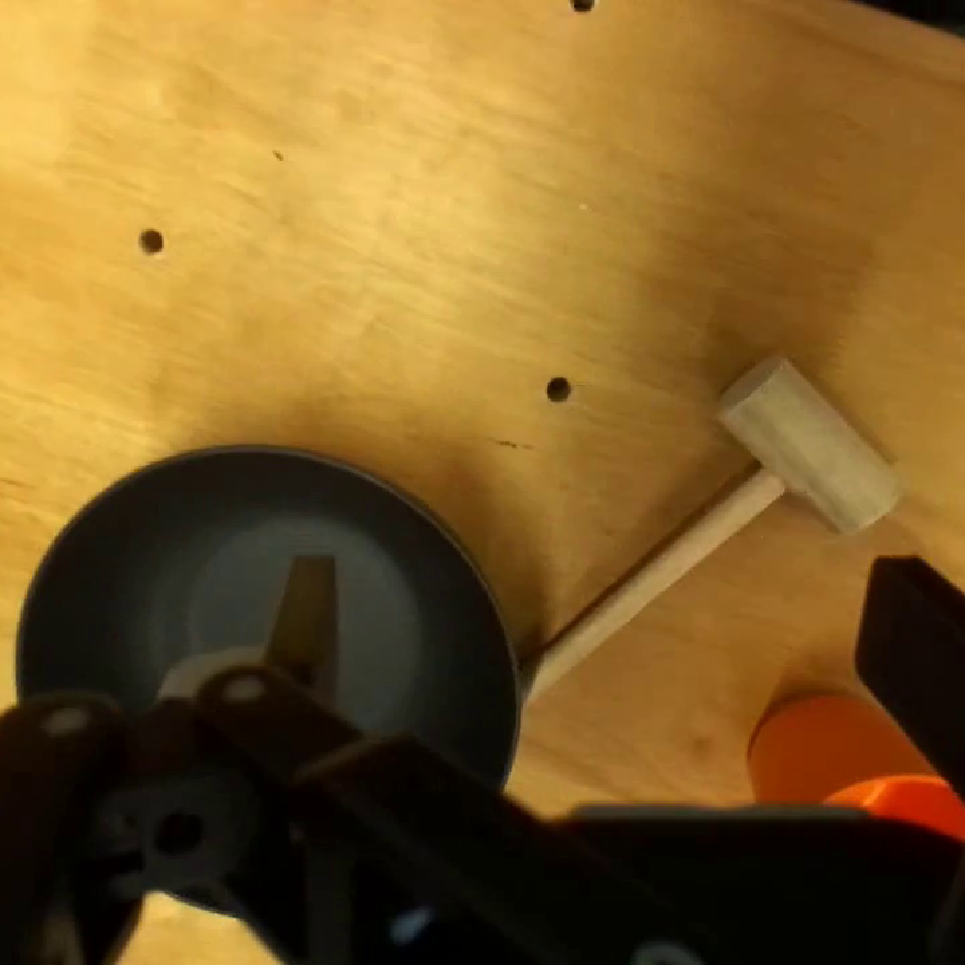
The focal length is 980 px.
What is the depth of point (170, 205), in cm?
36.2
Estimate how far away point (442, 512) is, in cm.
37.7
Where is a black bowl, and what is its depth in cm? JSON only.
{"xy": [393, 637], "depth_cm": 38.8}
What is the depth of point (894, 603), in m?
0.150
